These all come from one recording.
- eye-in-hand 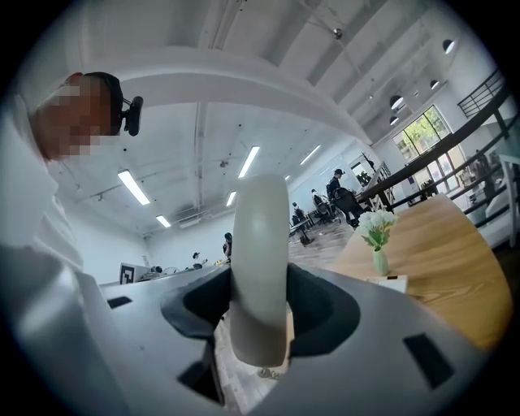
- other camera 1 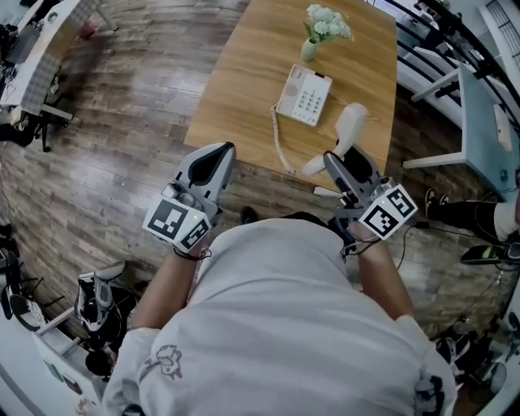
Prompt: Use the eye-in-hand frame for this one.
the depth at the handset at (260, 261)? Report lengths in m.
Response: 0.09 m

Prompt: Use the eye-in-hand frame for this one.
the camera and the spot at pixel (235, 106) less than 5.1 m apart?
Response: yes

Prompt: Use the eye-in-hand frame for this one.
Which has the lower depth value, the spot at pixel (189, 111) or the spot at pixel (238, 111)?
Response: the spot at pixel (189, 111)

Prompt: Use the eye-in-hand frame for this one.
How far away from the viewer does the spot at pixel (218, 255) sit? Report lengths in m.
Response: 4.89 m

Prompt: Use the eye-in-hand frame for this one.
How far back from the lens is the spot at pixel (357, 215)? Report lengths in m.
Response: 1.90 m

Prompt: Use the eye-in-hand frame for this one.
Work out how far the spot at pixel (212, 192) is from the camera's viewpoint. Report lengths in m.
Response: 4.96 m

